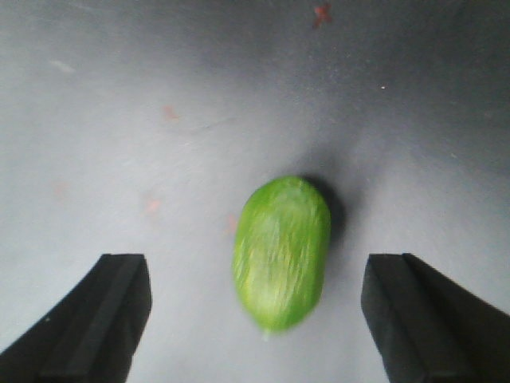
Give me the width of the green oval fruit near column 281, row 250, please.
(A) 4.9 cm (B) 9.1 cm
A
From this vantage point, how far off is the green oval fruit near column 281, row 250?
(A) 19.7 cm (B) 31.5 cm (C) 50.3 cm
A
How long is the green oval fruit near column 281, row 250 at its longest point?
(A) 17.7 cm (B) 8.4 cm
B
